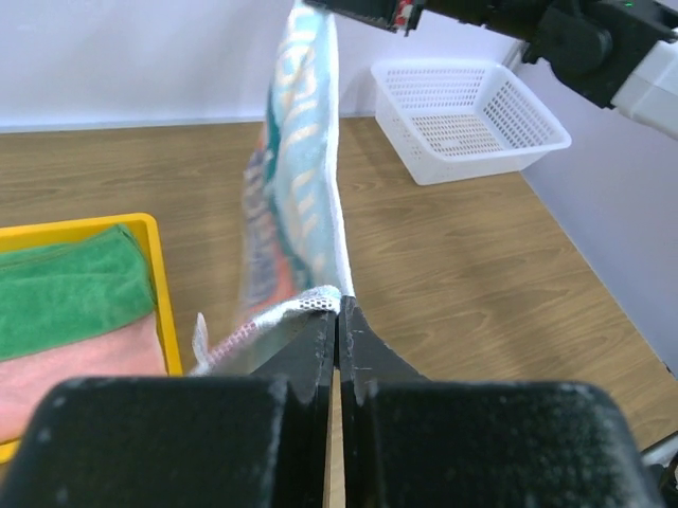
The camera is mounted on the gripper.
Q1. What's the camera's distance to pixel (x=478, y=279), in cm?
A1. 65.9

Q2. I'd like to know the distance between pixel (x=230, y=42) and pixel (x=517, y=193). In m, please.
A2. 0.584

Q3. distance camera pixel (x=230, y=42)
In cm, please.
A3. 62.9

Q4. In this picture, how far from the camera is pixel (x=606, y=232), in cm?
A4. 76.4

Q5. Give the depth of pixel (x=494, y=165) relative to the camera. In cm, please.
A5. 76.5

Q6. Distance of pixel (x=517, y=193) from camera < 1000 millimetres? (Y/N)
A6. Y

